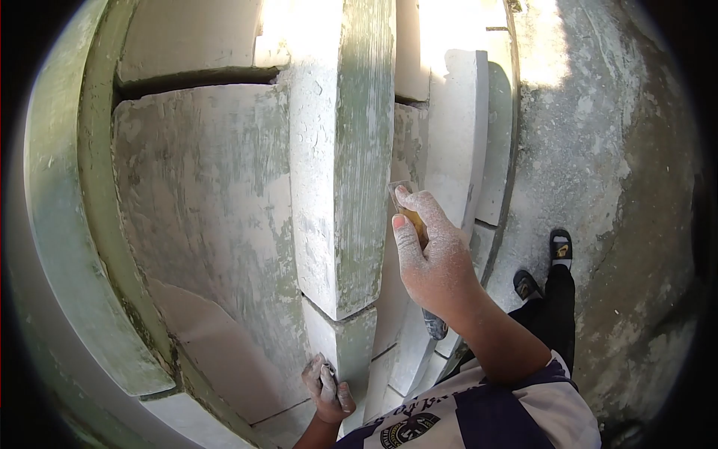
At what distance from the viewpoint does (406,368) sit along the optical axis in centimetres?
60.3

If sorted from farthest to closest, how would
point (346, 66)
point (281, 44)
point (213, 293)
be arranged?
point (213, 293) > point (281, 44) > point (346, 66)

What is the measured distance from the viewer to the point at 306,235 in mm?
255

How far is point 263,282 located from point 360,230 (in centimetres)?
14.4

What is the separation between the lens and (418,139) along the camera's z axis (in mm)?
389

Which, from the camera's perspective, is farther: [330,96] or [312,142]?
[312,142]

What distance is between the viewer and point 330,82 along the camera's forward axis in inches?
6.50

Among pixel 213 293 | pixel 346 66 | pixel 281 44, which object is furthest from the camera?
pixel 213 293

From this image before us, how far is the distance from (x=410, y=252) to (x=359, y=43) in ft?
0.662

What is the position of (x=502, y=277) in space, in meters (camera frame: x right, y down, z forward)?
(0.760, 0.274, 1.027)

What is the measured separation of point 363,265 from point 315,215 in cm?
7.8

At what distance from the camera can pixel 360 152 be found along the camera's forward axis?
7.96 inches

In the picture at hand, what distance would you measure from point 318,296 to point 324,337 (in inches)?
2.91

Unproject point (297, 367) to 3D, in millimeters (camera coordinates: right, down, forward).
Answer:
(-114, 263, 358)

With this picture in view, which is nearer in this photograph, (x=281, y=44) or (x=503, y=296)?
(x=281, y=44)

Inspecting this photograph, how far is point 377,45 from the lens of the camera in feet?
0.560

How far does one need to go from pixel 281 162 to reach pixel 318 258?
0.114m

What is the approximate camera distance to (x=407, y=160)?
387 millimetres

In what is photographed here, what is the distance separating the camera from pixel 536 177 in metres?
0.808

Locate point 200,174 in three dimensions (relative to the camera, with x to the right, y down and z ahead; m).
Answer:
(-0.156, -0.051, 0.183)

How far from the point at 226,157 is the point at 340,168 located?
4.70 inches

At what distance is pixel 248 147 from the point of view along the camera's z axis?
0.688ft

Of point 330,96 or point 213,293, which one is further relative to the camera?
point 213,293
